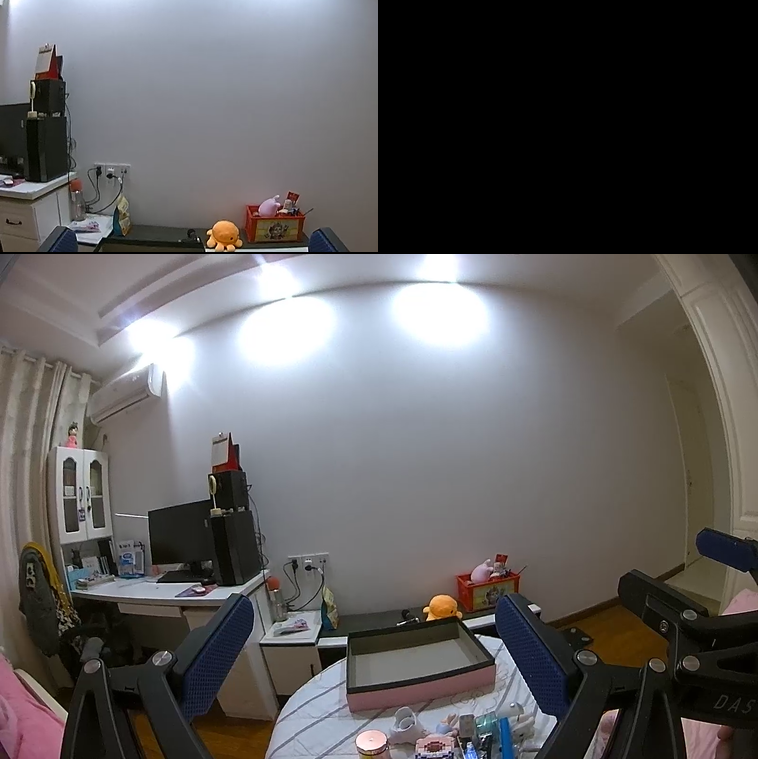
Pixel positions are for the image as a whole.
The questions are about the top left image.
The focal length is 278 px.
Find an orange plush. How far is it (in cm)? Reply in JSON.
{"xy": [224, 235], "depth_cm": 139.2}
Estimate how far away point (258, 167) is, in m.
1.649
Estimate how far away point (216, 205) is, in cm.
168.4
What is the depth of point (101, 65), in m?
1.629
